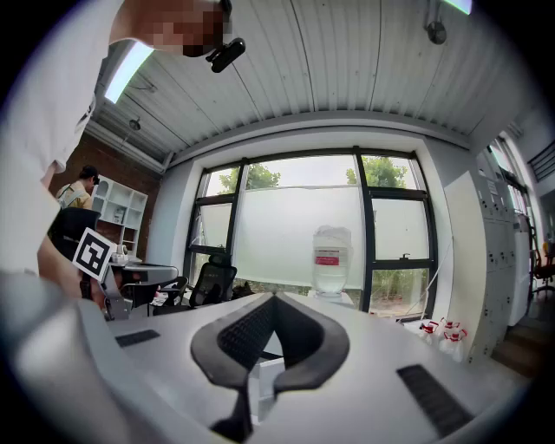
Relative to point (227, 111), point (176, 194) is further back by 52 centimetres.
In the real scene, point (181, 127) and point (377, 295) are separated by 349 centimetres, point to point.
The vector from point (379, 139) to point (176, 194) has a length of 315 centimetres.
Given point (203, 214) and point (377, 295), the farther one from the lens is point (203, 214).
